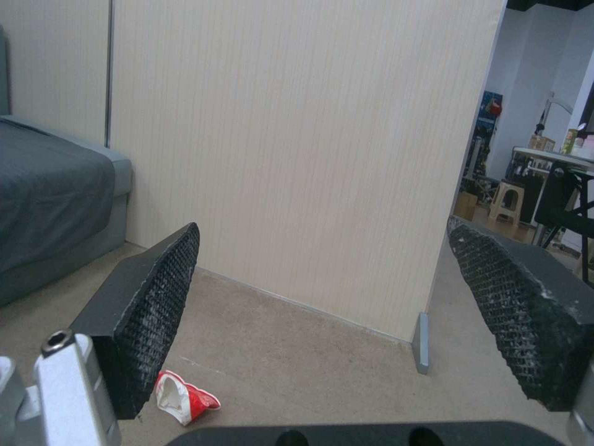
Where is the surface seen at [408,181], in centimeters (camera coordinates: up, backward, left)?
(10.8, -99.5, -37.1)

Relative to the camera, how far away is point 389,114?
3.099 feet

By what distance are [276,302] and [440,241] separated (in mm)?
632

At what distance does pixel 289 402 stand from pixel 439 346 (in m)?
0.761

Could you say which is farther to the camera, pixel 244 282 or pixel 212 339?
pixel 244 282

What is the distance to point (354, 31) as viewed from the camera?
2.935ft

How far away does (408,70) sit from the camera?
0.891m

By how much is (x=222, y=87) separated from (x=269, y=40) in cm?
20.8

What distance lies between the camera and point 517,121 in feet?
17.393

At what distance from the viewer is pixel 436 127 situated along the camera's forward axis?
3.031 feet

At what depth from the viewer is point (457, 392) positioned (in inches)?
39.88

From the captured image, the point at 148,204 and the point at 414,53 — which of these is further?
the point at 148,204

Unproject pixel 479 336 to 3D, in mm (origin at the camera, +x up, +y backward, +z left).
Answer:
(-394, -1413, -871)

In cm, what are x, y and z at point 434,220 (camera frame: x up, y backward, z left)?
(1.2, -101.5, -46.7)

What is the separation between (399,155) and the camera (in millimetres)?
975

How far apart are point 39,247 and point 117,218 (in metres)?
0.372

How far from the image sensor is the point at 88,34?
3.582 ft

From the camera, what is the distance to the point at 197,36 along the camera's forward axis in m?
1.007

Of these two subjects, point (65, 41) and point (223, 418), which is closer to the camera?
point (223, 418)

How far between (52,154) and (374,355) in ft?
3.866

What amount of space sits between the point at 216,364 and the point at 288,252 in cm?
43.7
